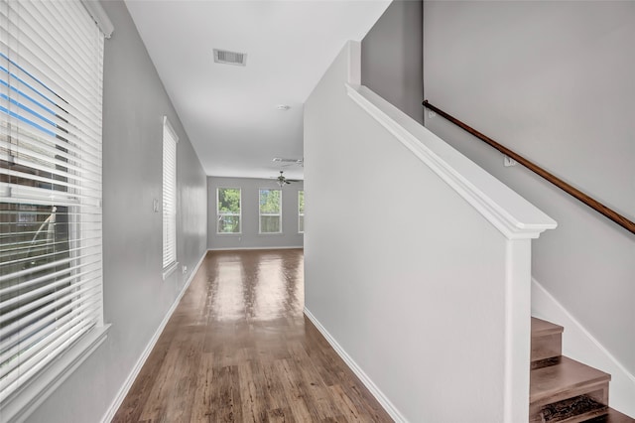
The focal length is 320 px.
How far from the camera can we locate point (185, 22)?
229 cm

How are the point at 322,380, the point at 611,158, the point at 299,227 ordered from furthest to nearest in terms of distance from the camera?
the point at 299,227, the point at 322,380, the point at 611,158

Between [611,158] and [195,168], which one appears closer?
[611,158]

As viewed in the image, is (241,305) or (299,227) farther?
(299,227)

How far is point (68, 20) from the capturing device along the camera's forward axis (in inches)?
56.3

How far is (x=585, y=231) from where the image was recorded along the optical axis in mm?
1859

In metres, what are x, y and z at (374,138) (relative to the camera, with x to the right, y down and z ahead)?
(0.38, -0.48, 2.12)

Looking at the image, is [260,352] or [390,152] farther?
[260,352]

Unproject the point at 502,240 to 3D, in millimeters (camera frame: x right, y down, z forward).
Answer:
(680, 108, 1174)

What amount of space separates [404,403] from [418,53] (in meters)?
3.33

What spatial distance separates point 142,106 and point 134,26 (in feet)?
1.83

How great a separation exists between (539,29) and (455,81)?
0.74 meters

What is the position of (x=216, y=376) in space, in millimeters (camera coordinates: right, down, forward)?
(-735, 1206, 2330)

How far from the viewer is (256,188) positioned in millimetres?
11422

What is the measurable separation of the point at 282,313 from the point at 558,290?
9.08 feet

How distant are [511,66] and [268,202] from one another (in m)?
9.88

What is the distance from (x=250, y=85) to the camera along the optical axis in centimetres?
338

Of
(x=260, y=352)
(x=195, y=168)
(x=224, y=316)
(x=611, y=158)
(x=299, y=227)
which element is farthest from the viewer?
(x=299, y=227)

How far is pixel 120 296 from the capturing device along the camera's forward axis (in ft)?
6.59

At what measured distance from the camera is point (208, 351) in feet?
9.11

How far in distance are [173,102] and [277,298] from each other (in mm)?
2887

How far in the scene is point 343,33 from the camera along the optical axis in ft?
8.07

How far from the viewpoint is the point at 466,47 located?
8.89 feet
